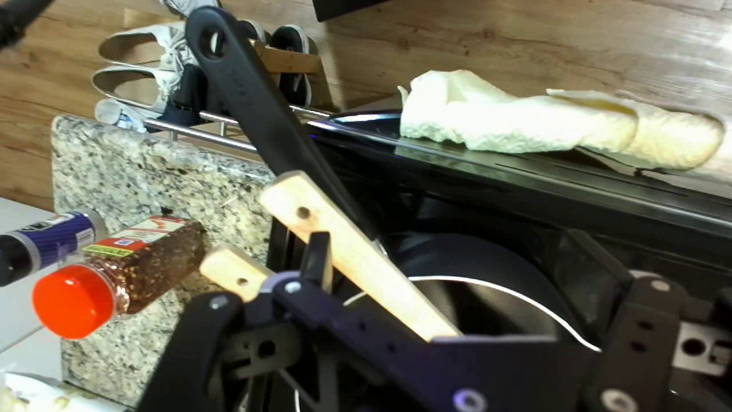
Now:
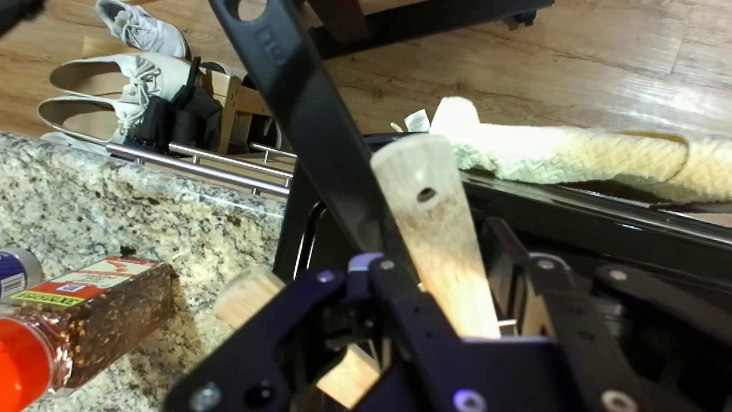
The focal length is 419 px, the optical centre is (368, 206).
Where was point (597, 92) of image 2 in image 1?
[636, 34]
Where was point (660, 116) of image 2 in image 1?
[705, 58]
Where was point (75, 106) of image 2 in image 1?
[123, 75]
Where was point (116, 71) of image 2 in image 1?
[154, 41]
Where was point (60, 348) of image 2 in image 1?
[119, 286]
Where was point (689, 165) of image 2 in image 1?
[638, 138]
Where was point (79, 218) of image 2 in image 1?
[128, 185]
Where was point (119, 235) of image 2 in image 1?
[159, 198]
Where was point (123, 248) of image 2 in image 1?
[163, 209]
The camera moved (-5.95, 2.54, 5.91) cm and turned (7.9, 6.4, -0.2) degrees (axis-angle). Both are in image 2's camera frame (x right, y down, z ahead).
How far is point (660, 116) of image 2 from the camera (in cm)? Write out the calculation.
Same point in image 1: (705, 58)
Lens distortion: small
With the camera's turn undone = (705, 58) rotated by (-7.9, -6.4, 0.2) degrees = (624, 130)
Disparity in x = 624 - 660 = -36 px
Pixels from centre = 624 - 368 = 256 px
Depth = (focal length × move right - pixels from centre × move ahead) / disparity = (419 × (-5.95) - 256 × 5.91) / (-36) = (-2493.05 - 1512.96) / (-36) = -4006.01 / (-36) = 111.3 cm
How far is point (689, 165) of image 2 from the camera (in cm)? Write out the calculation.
Same point in image 1: (638, 138)
Lens distortion: small
With the camera's turn undone = (638, 138) rotated by (-7.9, -6.4, 0.2) degrees = (573, 200)
Disparity in x = 573 - 689 = -116 px
Pixels from centre = 573 - 368 = 205 px
Depth = (focal length × move right - pixels from centre × move ahead) / disparity = (419 × (-5.95) - 205 × 5.91) / (-116) = (-2493.05 - 1211.55) / (-116) = -3704.6 / (-116) = 31.9 cm
